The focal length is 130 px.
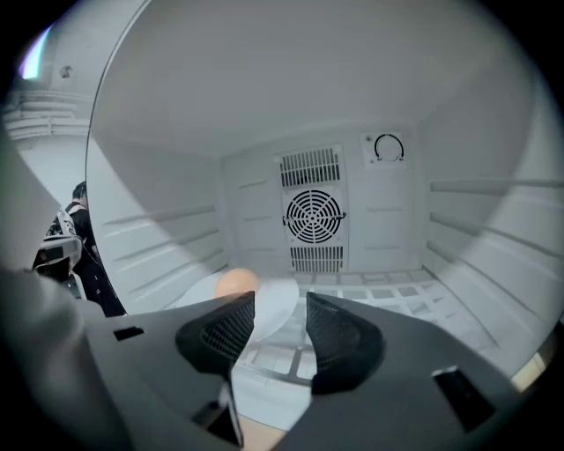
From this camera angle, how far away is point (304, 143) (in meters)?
0.176

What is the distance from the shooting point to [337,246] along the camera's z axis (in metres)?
0.198

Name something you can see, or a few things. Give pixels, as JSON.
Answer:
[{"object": "orange-food plate", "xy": [275, 296]}]

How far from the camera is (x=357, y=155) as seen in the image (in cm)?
15.8

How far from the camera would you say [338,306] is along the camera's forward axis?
74 millimetres

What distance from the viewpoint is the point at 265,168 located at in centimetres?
20.4

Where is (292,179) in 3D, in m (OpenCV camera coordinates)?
(0.016, -0.075, 0.195)

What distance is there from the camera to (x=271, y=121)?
0.150 meters

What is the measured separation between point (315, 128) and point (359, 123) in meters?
0.063

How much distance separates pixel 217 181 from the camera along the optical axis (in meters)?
0.234

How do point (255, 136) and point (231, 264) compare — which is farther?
point (231, 264)

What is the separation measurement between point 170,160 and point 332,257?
288 mm

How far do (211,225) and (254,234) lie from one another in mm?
80

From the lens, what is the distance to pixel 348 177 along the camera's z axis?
16.9cm

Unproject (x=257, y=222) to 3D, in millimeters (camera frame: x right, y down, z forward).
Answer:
(-42, -10, 232)

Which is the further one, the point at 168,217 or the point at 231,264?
the point at 231,264

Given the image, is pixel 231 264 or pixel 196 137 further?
pixel 231 264

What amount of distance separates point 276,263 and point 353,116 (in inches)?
10.44
